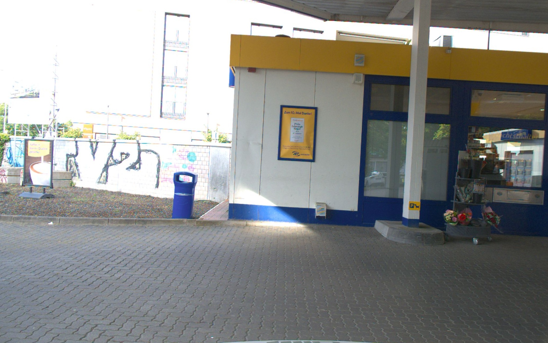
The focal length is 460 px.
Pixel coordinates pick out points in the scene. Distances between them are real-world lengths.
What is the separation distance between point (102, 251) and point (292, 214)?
3.78 metres

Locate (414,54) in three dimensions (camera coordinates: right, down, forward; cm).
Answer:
(262, -206, 859)

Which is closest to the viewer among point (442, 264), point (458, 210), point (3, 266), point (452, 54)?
point (3, 266)

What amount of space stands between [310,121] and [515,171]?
5007 mm

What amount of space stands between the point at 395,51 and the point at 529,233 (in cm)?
438

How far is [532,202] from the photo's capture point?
30.4ft

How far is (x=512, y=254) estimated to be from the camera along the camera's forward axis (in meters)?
7.40

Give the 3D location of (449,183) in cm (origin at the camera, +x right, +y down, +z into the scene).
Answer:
(352, 23, 926)

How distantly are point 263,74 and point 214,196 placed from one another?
579 cm

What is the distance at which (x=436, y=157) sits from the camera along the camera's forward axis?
366 inches

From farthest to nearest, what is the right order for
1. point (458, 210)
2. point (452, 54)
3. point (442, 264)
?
point (452, 54)
point (458, 210)
point (442, 264)

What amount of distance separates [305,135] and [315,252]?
283cm

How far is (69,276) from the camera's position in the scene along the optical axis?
5.71 m

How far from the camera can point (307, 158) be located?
30.3 feet

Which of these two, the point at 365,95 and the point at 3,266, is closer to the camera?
the point at 3,266

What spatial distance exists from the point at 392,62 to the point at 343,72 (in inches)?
38.0

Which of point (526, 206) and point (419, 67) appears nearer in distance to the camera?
point (419, 67)

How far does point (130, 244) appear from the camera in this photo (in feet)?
24.8

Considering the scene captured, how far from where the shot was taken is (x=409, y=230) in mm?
7890

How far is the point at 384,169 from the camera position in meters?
9.32

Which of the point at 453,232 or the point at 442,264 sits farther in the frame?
the point at 453,232

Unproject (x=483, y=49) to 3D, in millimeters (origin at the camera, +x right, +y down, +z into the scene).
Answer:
(4131, -2292, 9094)

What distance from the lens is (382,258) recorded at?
6825 mm
